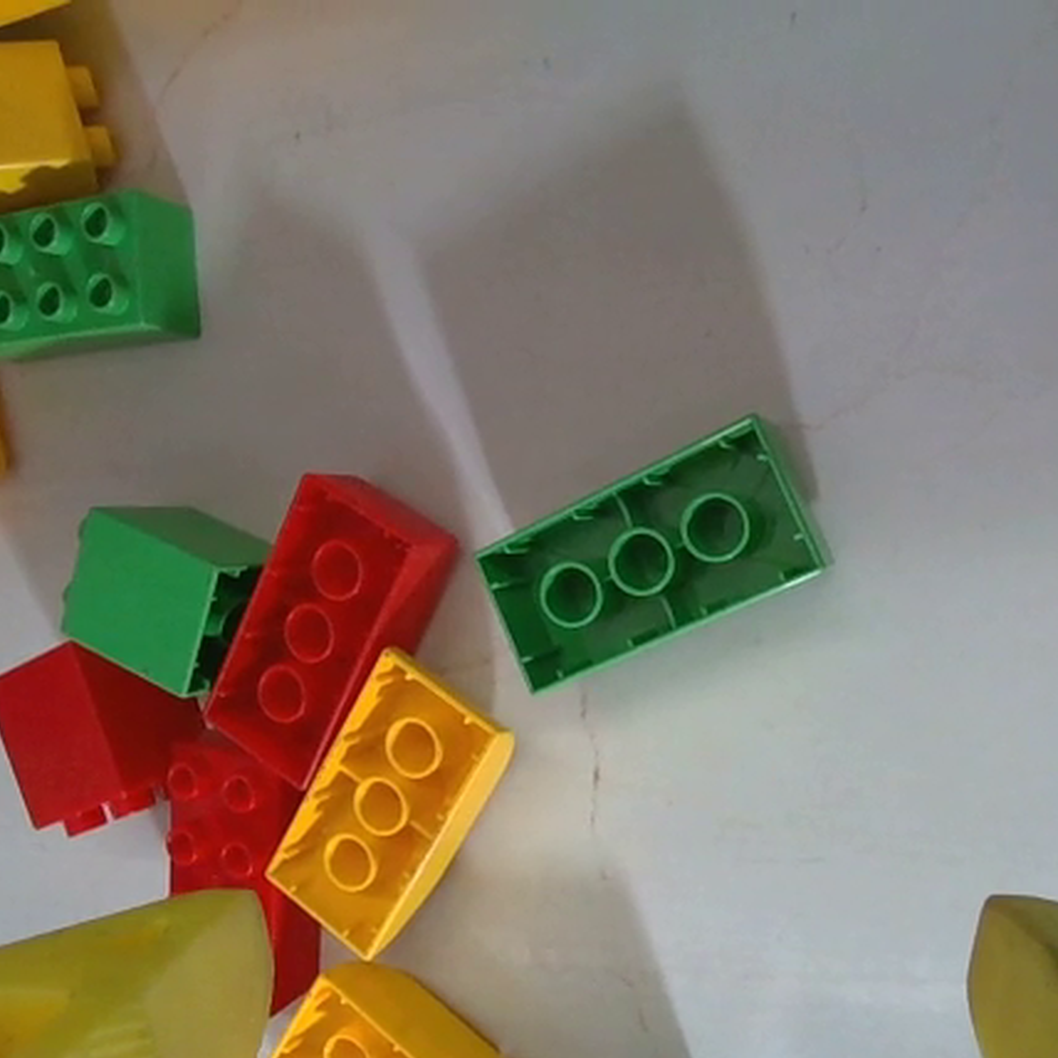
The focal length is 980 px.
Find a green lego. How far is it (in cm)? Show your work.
Position in the image: (164, 574)
Opposite edges: (79, 554), (237, 625)
Apparent span = sqrt((237 - 79)^2 + (625 - 554)^2) = 173 px
Actual span: about 3.9 cm
Distance from the camera = focal length * actual span / apparent span = 980 * 3.9 / 173 = 22.1 cm
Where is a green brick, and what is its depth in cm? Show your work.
Position in the image: (703, 532)
Opposite edges: (617, 483), (683, 632)
Apparent span = sqrt((683 - 617)^2 + (632 - 483)^2) = 163 px
Actual span: about 3.2 cm
Distance from the camera = focal length * actual span / apparent span = 980 * 3.2 / 163 = 19.2 cm
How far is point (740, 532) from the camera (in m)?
0.183
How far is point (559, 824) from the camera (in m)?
0.221
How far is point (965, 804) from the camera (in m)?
0.192
